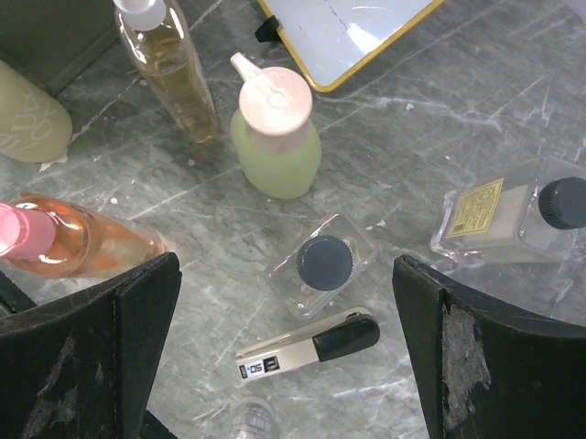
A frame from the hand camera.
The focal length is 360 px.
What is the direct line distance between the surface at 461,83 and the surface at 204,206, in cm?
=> 34.5 centimetres
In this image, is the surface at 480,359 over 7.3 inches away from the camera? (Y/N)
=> N
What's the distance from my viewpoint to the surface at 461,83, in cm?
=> 44.3 centimetres
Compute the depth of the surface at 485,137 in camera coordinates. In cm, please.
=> 43.6 centimetres
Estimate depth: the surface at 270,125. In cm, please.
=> 23.2 centimetres
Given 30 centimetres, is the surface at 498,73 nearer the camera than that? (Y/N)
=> N
